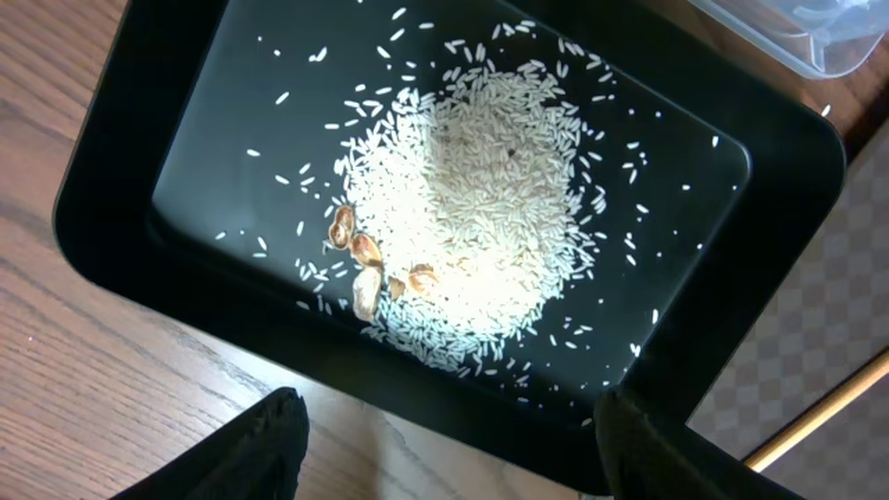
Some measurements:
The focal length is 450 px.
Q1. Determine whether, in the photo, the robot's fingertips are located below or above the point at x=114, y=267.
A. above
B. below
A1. B. below

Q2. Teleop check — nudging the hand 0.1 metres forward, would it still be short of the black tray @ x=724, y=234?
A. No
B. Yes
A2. B. Yes

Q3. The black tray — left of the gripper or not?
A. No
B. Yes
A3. A. No

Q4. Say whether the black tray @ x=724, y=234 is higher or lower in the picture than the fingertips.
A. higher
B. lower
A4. A. higher

